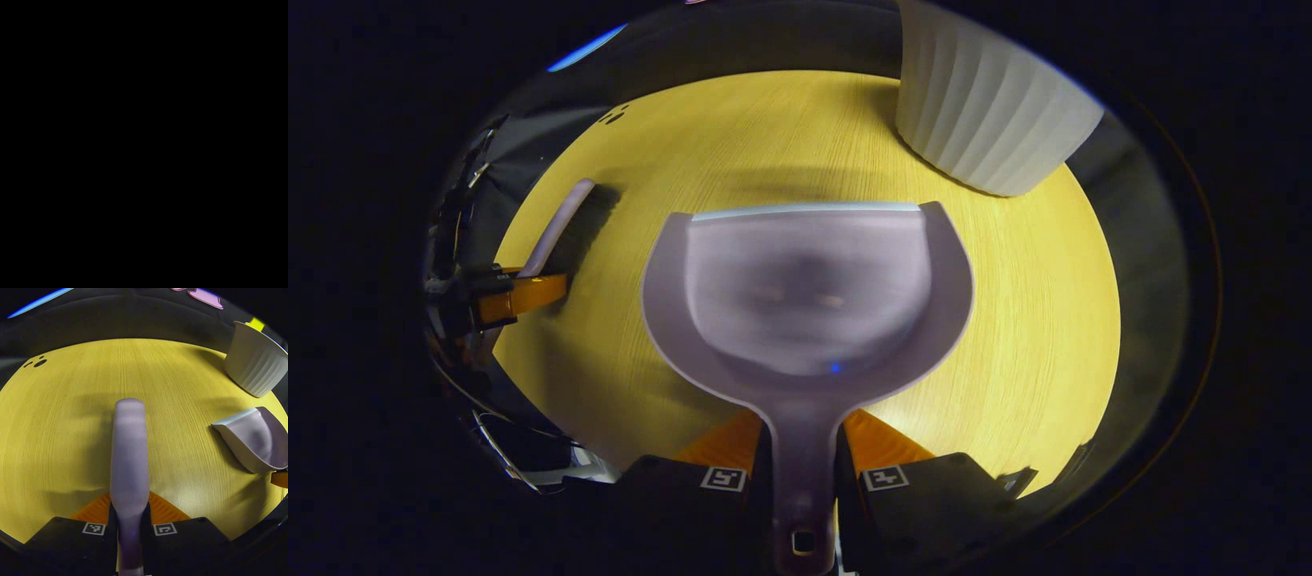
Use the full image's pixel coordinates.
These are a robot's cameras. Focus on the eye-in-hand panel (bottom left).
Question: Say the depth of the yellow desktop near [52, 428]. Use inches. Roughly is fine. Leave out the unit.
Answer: 7

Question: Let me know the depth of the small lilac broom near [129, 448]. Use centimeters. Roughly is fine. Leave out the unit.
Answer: 12

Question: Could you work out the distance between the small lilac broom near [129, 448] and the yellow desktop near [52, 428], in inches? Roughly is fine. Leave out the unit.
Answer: 6

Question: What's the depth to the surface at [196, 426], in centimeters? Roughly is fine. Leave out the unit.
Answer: 21

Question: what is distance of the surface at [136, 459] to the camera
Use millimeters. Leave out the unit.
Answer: 115

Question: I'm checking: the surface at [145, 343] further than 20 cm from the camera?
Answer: yep

